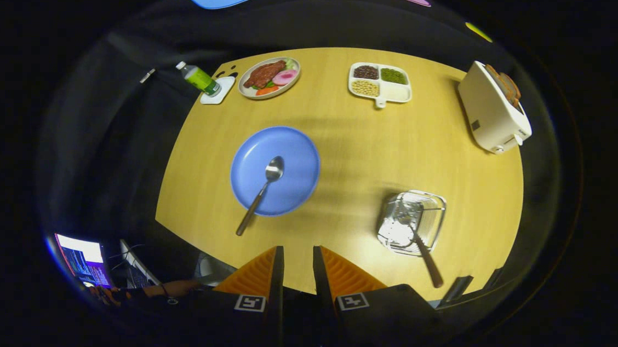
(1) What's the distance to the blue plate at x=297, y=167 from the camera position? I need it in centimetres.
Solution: It's roughly 37.4cm from the lens.
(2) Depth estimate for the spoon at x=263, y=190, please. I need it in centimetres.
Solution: The depth is 36.2cm.
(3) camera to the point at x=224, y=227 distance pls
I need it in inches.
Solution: Approximately 15.5in.
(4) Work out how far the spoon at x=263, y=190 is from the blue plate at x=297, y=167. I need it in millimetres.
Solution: About 91mm.
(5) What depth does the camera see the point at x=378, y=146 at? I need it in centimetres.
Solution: Estimated at 35.2cm.
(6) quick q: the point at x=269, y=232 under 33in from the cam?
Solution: Yes.
